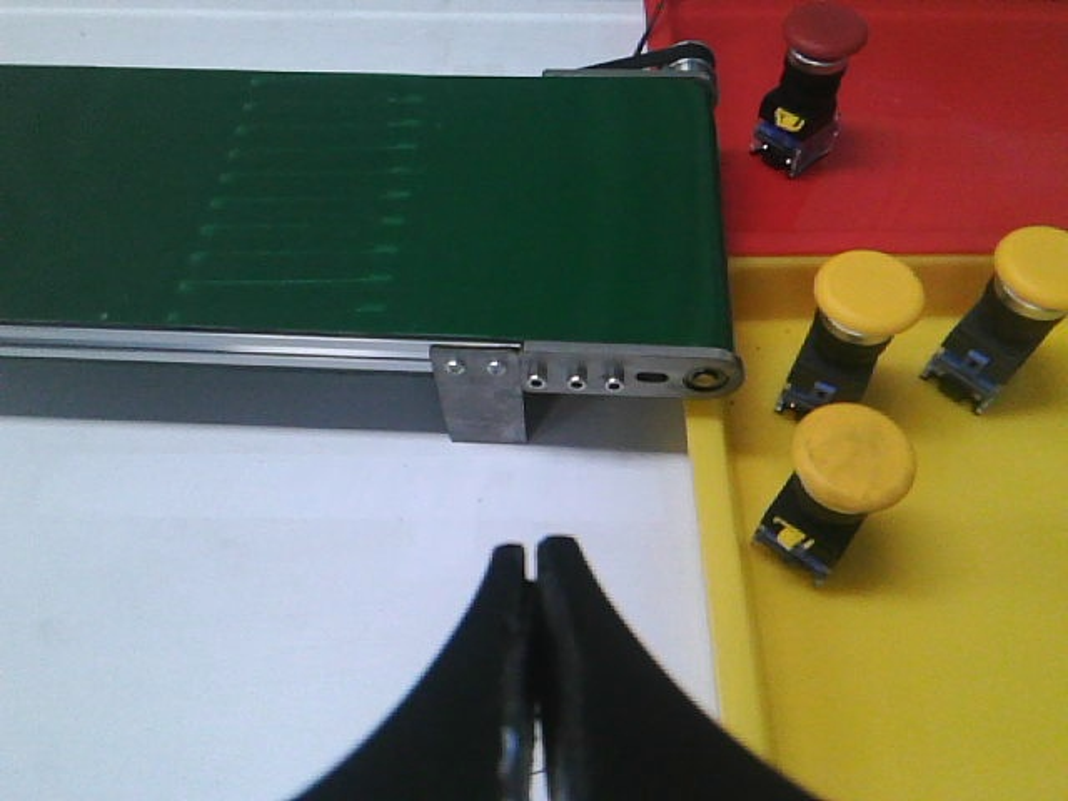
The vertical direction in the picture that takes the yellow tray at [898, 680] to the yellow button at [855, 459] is up.
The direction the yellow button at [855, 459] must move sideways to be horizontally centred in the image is left.
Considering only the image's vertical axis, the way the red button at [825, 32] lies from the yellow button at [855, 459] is up.
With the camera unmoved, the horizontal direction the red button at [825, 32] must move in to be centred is left.
